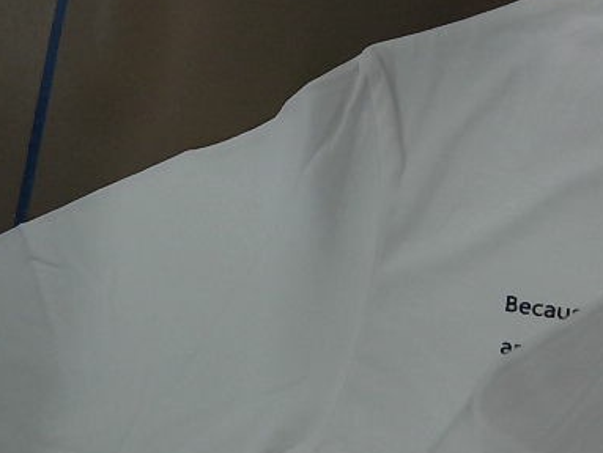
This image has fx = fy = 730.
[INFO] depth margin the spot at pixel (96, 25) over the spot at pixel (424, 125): 97 millimetres
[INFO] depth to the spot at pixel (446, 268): 408 millimetres
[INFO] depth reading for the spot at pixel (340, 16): 455 millimetres
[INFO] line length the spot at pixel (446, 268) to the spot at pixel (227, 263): 137 millimetres
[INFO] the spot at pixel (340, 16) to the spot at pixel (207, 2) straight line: 99 millimetres
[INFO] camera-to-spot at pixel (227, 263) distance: 458 millimetres
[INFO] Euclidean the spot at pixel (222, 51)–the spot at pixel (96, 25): 107 millimetres
